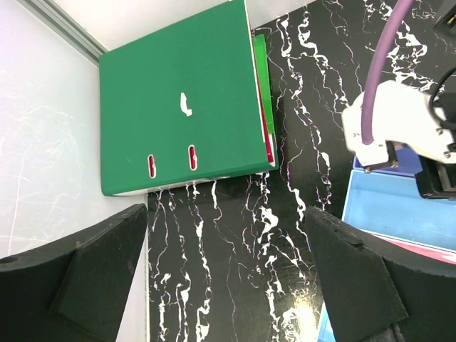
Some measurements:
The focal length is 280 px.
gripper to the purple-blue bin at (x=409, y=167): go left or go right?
right

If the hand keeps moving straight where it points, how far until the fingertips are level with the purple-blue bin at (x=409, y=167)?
13.1 cm

